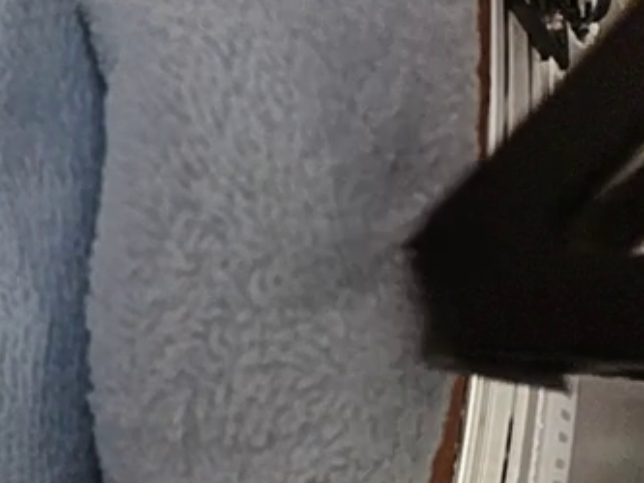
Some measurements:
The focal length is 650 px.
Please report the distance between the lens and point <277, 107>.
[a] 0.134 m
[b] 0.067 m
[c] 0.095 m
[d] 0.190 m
[b]
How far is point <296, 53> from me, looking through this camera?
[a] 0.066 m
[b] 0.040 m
[a]
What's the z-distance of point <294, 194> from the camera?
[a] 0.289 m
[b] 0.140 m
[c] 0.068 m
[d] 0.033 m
[c]
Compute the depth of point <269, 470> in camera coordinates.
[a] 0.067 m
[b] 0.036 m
[a]
